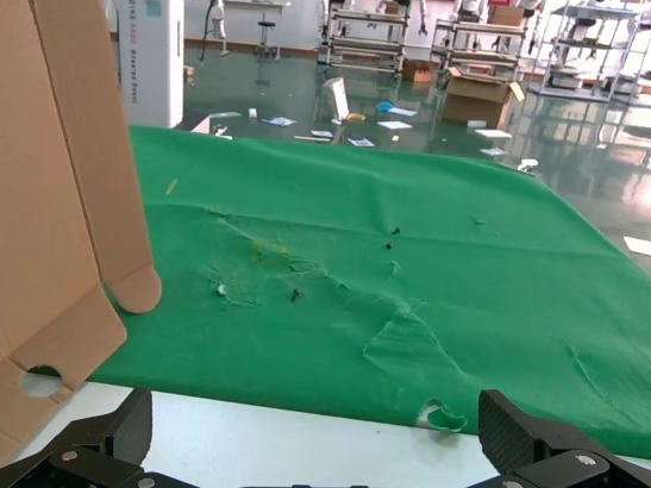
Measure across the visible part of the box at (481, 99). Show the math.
Actual size ≈ 55.7 cm
Edge pixels: (447, 93), (509, 104)
Size in the image = √((509 - 447)² + (104 - 93)²) = 63 px
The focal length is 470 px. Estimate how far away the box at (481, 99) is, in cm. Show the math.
Distance = focal length · actual size / size in the image = 470 · 55.7 / 63 = 415.5 cm
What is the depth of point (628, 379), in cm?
34.7
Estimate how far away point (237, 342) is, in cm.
35.4
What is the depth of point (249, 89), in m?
5.007
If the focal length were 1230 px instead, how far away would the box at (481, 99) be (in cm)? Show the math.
Distance = focal length · actual size / size in the image = 1230 · 55.7 / 63 = 1087.5 cm
